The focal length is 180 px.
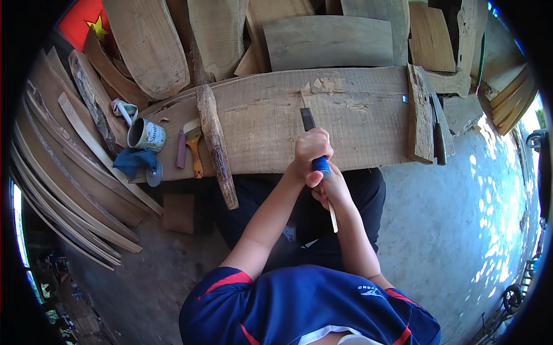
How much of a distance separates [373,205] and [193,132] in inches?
23.13

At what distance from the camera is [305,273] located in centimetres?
29.8

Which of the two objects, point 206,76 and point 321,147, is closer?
point 321,147

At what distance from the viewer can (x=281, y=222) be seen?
391 millimetres

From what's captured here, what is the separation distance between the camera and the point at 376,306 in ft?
0.616

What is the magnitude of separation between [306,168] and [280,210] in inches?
4.57

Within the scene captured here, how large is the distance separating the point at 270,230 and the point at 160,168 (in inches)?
16.94

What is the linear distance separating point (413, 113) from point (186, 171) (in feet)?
2.337

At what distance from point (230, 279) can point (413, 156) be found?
0.514 meters

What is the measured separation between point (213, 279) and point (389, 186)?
77.4cm

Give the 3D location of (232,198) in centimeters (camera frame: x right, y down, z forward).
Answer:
(-11.9, 5.1, 43.4)

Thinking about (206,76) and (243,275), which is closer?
(243,275)

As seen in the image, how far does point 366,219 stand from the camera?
465 mm

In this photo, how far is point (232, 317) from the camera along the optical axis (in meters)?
0.161

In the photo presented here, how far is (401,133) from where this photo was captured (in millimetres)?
419

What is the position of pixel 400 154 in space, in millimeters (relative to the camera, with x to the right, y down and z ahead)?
(340, -67, 413)

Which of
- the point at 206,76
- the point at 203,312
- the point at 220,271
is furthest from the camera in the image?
the point at 206,76

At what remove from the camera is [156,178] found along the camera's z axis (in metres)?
0.503

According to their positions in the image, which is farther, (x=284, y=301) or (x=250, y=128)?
(x=250, y=128)

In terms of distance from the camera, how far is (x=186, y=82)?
0.535 metres

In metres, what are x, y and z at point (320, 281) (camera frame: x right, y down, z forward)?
(0.072, 0.183, 0.270)

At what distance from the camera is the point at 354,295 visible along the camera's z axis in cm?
22.0

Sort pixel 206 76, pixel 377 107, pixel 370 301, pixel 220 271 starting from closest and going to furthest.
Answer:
pixel 370 301, pixel 220 271, pixel 377 107, pixel 206 76
